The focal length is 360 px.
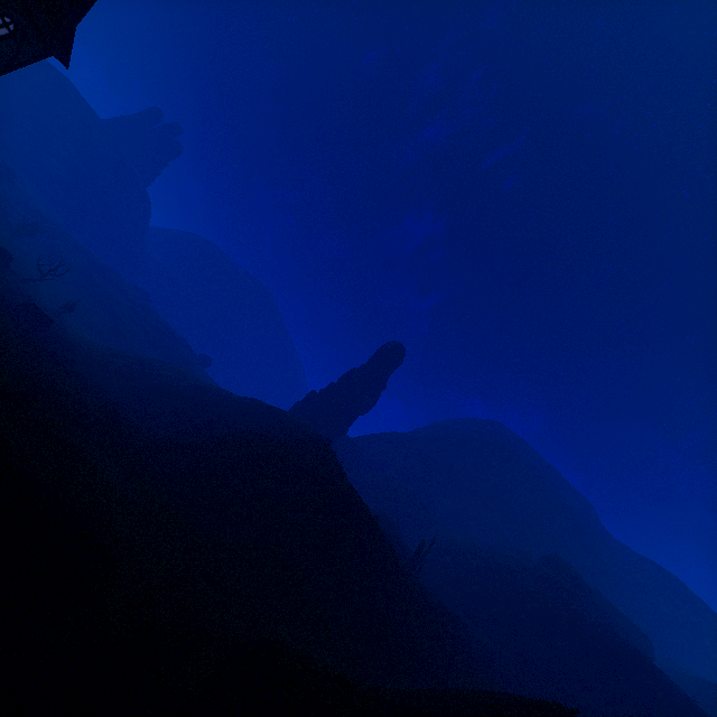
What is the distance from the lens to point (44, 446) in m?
17.8

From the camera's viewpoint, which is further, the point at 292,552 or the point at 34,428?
the point at 292,552

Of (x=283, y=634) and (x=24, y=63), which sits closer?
(x=24, y=63)

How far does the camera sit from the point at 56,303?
63.3 meters

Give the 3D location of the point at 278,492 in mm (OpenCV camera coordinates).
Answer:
(-6867, 11477, 30734)

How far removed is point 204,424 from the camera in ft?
146

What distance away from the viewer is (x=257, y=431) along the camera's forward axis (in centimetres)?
4438

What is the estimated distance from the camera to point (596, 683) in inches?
1463

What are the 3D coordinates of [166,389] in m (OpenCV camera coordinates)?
(-27.70, 4.44, 51.69)

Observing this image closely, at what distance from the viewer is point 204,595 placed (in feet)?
59.8

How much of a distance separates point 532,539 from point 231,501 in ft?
245

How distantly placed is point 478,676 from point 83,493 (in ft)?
118

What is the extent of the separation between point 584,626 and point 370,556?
32302 mm

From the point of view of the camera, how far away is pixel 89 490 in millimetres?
17750

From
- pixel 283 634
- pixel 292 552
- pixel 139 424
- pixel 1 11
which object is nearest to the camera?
pixel 1 11

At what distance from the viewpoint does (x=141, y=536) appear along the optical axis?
18.2 m

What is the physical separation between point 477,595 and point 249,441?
36.8 m

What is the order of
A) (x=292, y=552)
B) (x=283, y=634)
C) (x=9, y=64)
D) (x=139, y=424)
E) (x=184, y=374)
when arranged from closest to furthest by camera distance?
(x=9, y=64), (x=283, y=634), (x=292, y=552), (x=139, y=424), (x=184, y=374)

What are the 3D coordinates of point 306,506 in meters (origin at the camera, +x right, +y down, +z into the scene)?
(-4.34, 12.36, 29.84)

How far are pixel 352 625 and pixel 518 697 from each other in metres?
10.8

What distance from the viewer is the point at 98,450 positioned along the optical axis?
23469 mm

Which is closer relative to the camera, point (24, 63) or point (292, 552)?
point (24, 63)

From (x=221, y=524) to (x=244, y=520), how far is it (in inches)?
67.8
